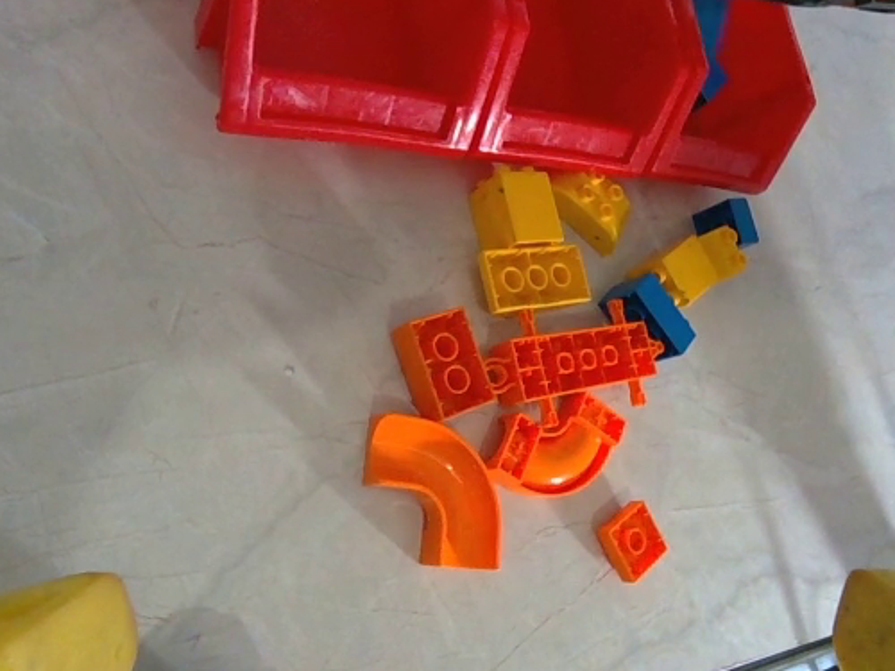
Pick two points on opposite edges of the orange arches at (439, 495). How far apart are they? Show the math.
Real size ~ 8.5 cm
Endpoints: (386, 416), (490, 569)
Size in pixels = sqrt((490 - 386)**2 + (569 - 416)**2) = 185 px
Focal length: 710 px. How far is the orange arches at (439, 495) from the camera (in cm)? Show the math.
Distance from the camera = focal length * real size / size in pixels = 710 * 8.5 / 185 = 32.6 cm
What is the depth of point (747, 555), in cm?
43.6
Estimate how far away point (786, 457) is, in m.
0.479
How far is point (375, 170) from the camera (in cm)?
35.3
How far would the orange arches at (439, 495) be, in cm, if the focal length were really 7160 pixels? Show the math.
Distance from the camera = focal length * real size / size in pixels = 7160 * 8.5 / 185 = 329.0 cm
